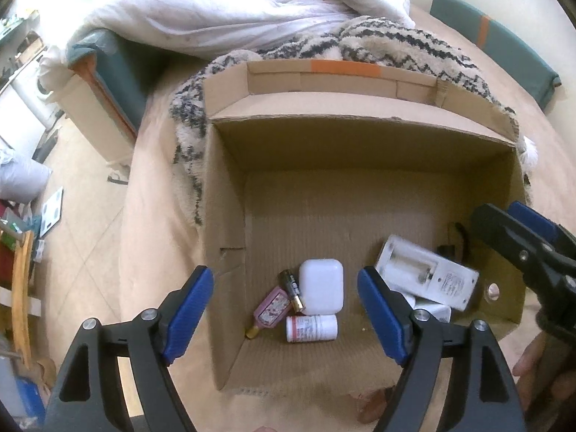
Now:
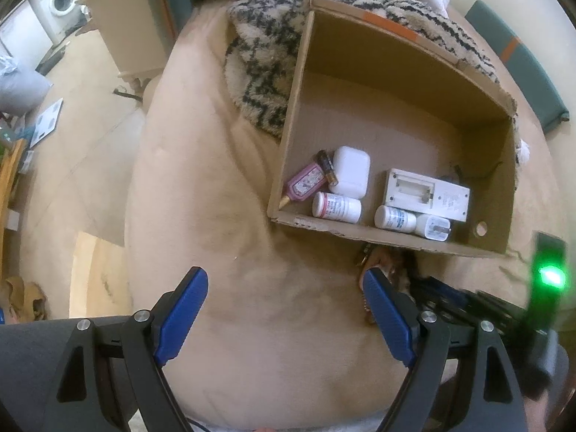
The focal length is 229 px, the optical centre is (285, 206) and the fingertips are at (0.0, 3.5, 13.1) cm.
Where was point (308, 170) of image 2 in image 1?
[272, 297]
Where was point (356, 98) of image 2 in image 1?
[317, 190]
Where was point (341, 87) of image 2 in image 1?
[296, 181]
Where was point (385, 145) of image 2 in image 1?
[362, 237]
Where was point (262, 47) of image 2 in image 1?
[196, 158]
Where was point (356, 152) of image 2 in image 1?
[322, 264]
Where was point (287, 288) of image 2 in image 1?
[272, 408]
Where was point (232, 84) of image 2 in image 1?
[183, 202]
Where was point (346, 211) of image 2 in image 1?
[320, 333]
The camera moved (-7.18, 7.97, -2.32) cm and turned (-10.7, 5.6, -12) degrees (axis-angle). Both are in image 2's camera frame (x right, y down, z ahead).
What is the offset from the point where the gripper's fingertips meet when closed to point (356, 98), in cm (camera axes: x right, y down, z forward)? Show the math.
In image 1: (317, 190)
Lens distortion: too large to triangulate
Depth by eye ≈ 25.3 cm
Right of the camera ≈ 8.9 cm
Down from the camera ≈ -13.5 cm
Offset = (right, down, depth) − fingertips = (8.9, -13.5, 25.3) − (0.0, 3.5, 13.1) = (8.9, -17.0, 12.2) cm
Is that point where the fingertips would close? no
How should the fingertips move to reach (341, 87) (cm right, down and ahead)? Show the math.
In image 1: (296, 181)
Lens distortion: too large to triangulate
Depth by eye ≈ 25.1 cm
Right of the camera ≈ 7.0 cm
Down from the camera ≈ -14.9 cm
Offset = (right, down, depth) − fingertips = (7.0, -14.9, 25.1) − (0.0, 3.5, 13.1) = (7.0, -18.4, 12.0) cm
Is that point where the fingertips would close? no
